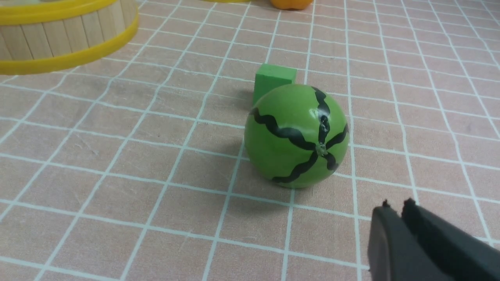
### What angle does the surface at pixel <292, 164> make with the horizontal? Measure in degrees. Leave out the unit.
83

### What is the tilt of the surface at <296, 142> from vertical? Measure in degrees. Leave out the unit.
33

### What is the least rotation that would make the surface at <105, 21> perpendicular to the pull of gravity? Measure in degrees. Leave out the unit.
87

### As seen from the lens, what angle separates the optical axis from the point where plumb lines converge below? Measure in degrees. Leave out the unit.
48

